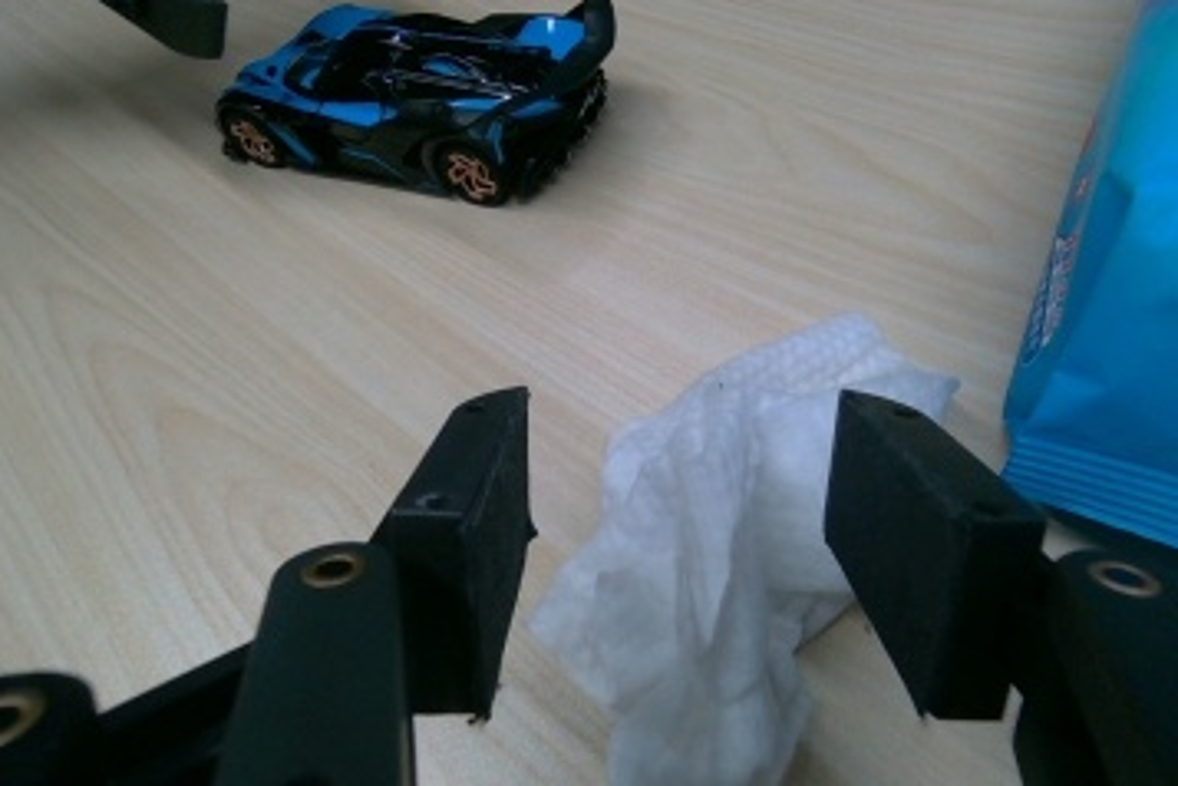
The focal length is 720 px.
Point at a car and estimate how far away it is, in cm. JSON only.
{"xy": [424, 100], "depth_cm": 21.5}
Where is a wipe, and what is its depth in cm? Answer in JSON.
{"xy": [1156, 414], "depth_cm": 11.1}
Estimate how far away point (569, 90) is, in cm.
21.0
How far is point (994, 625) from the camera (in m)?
0.069
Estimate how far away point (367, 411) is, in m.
0.179
